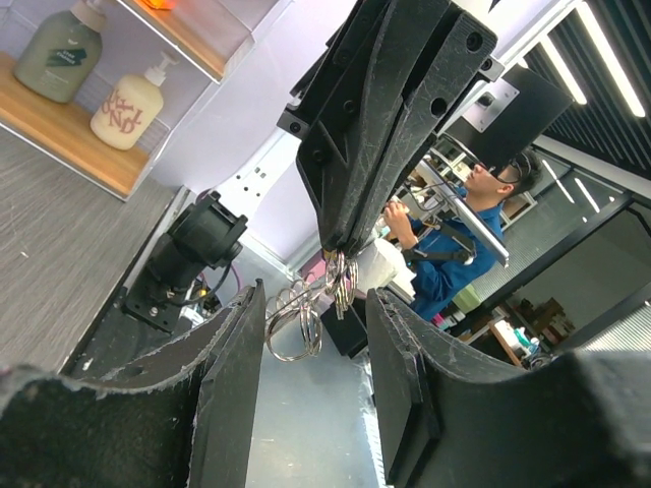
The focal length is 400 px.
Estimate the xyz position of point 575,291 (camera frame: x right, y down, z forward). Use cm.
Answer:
(287.6, 52.2, 457.3)

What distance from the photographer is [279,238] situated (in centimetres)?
90.7

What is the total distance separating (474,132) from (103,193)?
0.790m

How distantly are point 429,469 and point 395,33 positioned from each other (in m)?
0.162

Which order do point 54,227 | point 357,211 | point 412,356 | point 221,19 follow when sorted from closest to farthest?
1. point 412,356
2. point 357,211
3. point 54,227
4. point 221,19

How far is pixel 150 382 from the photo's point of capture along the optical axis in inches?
2.41

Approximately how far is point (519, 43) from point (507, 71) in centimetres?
14.9

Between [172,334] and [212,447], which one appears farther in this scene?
[172,334]

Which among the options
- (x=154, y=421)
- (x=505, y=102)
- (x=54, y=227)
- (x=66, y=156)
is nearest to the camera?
(x=154, y=421)

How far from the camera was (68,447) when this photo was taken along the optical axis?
0.110 feet

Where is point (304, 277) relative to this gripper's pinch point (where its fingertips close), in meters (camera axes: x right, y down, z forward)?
(-0.048, 0.054, 0.793)

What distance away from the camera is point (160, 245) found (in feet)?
1.873

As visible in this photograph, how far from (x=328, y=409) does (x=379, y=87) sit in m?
0.592

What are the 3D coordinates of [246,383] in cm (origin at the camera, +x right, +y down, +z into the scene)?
(-2.1, 3.6, 10.5)

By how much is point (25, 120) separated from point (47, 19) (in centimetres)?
16.5

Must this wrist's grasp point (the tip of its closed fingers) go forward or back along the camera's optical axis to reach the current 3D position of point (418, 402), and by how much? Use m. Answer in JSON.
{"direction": "back", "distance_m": 0.069}

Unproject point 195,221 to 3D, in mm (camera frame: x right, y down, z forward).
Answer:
(-163, -31, 498)

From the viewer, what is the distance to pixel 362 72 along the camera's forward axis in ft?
0.626

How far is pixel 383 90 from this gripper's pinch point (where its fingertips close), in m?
0.091

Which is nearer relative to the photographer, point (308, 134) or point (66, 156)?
point (308, 134)

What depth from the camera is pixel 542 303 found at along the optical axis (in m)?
4.699

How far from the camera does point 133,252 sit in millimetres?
569

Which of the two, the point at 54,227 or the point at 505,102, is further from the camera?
the point at 505,102

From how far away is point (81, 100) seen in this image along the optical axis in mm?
709

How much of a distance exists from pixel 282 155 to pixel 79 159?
326 millimetres

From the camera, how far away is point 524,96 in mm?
868

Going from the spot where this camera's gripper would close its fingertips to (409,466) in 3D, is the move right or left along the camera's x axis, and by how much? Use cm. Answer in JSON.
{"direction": "right", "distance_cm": 2.2}
